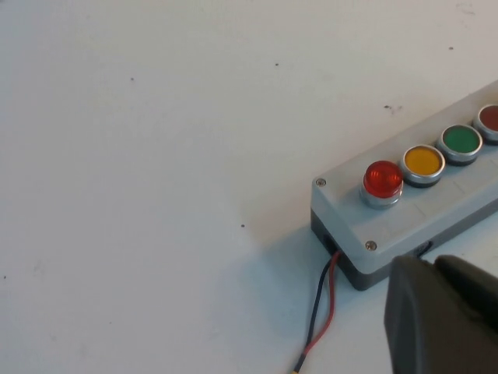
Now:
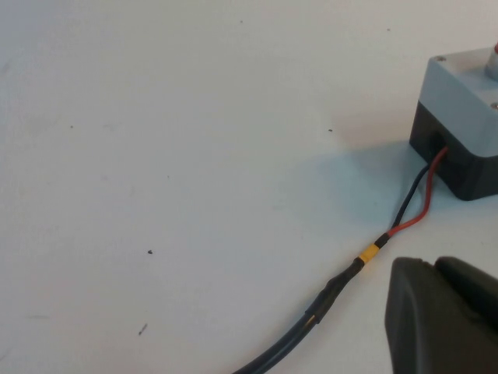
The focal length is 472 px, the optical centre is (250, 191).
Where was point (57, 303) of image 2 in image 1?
out of view
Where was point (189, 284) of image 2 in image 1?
out of view
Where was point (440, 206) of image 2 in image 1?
[342, 302]
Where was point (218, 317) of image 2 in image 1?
out of view
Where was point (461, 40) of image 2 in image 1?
[342, 76]
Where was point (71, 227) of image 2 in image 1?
out of view
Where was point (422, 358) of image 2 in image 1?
on the gripper
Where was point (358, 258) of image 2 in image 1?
out of view
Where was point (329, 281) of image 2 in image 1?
out of view
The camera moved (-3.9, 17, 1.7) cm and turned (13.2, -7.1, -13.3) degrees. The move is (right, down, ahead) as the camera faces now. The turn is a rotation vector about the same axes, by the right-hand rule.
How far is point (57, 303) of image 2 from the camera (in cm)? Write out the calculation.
Match in image 1: out of view, so can't triangulate
Depth by eye ≈ 26.9 cm
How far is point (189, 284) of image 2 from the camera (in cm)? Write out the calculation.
Match in image 1: out of view, so can't triangulate
Depth by eye ≈ 27.1 cm
